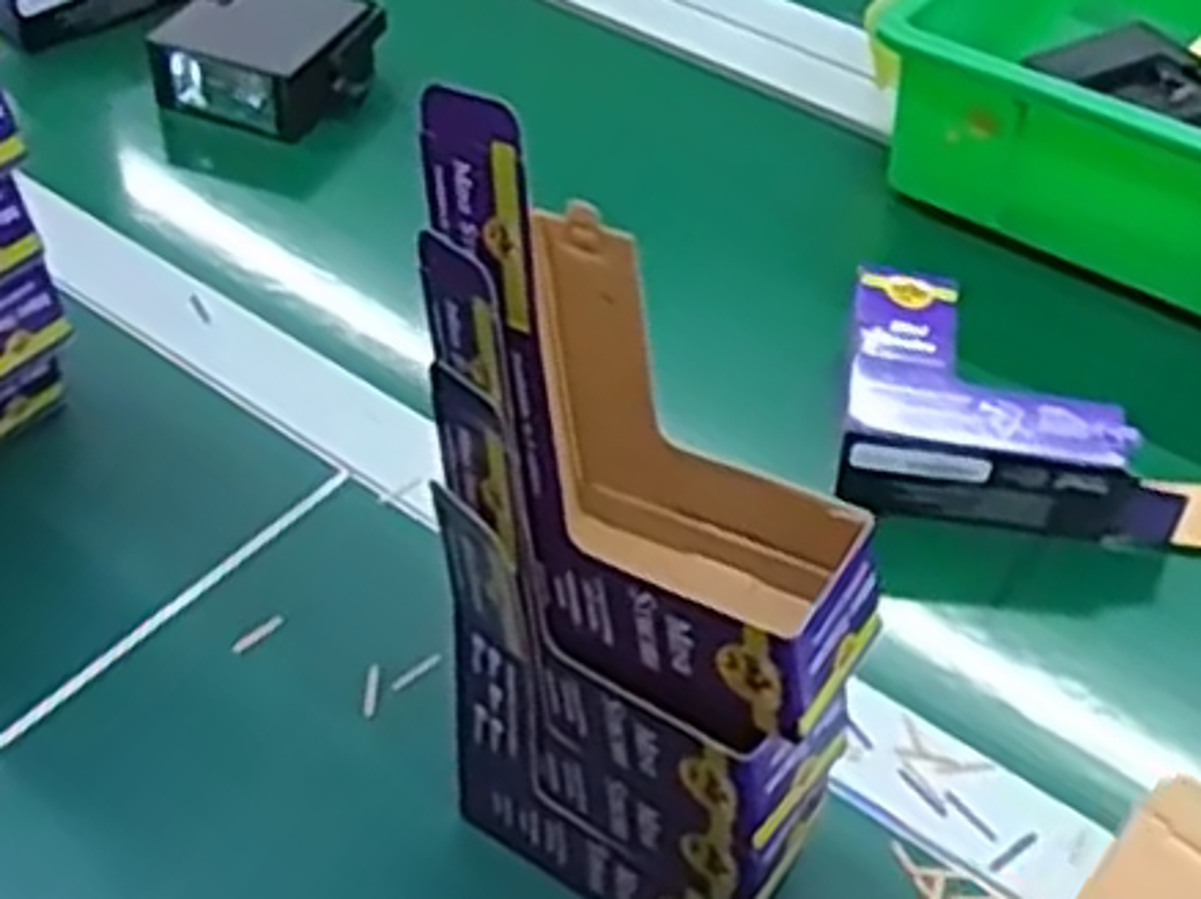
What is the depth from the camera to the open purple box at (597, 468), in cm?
40.0
